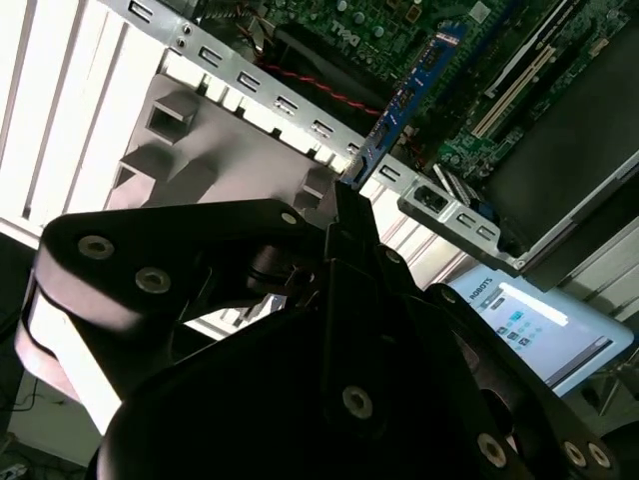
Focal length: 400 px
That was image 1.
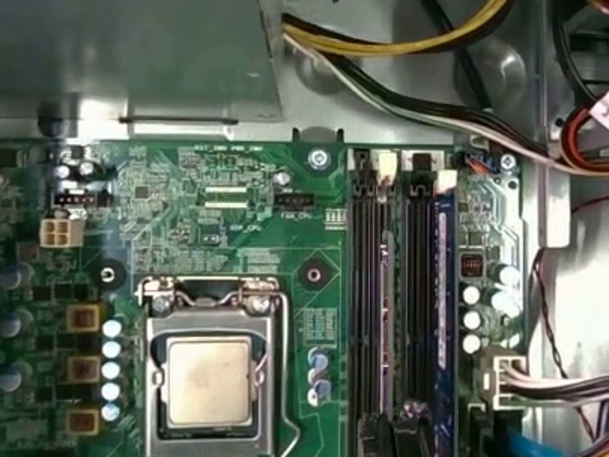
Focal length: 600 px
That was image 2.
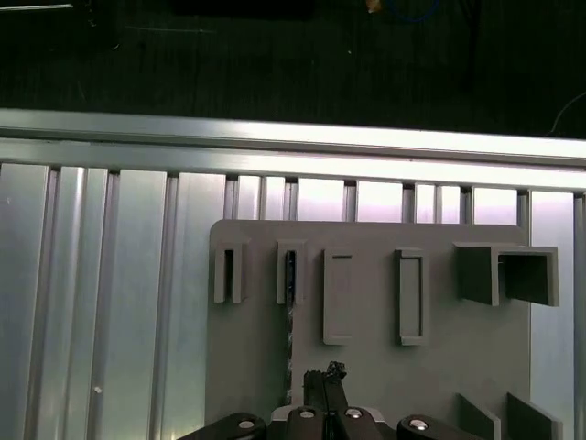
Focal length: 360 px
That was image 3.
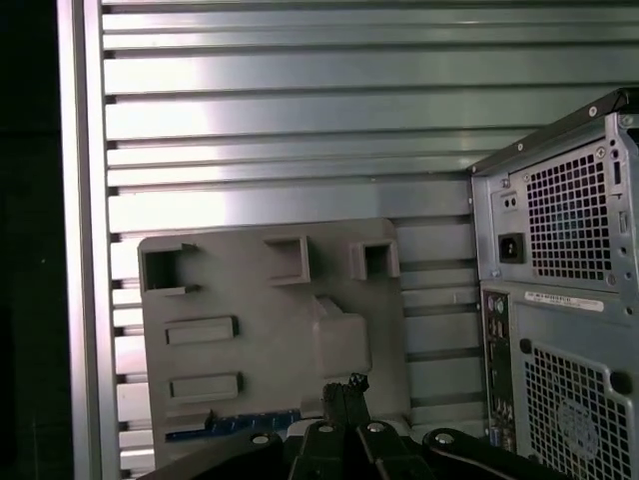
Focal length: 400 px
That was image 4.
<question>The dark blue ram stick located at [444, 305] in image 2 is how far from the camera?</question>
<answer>Somewhere near 20.5 centimeters.</answer>
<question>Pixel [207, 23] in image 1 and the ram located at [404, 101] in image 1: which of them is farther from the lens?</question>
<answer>Pixel [207, 23] in image 1 lies farther out.</answer>
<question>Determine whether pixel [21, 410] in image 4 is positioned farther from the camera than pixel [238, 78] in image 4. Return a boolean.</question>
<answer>True</answer>
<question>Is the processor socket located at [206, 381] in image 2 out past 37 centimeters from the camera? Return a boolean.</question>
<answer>False</answer>
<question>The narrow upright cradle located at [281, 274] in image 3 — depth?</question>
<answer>I'd estimate 21.1 centimeters.</answer>
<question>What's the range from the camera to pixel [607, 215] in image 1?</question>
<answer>Pixel [607, 215] in image 1 sits about 22.0 centimeters away.</answer>
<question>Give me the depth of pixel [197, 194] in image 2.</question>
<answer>It's about 22.4 centimeters away.</answer>
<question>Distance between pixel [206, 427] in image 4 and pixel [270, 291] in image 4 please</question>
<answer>Approximately 11.7 centimeters.</answer>
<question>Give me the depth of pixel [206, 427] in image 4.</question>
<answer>Pixel [206, 427] in image 4 sits about 30.7 centimeters away.</answer>
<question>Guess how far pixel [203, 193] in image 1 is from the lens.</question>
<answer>Roughly 38.0 centimeters.</answer>
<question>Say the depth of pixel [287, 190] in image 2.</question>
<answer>That's 22.4 centimeters.</answer>
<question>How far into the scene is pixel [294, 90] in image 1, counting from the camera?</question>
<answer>Pixel [294, 90] in image 1 sits about 20.9 centimeters away.</answer>
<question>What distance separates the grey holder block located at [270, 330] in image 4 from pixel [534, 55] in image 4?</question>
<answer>About 34.6 centimeters, straight-line.</answer>
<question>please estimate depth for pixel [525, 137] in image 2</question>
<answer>Approximately 21.3 centimeters.</answer>
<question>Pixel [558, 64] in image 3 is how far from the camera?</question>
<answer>Roughly 107.8 centimeters.</answer>
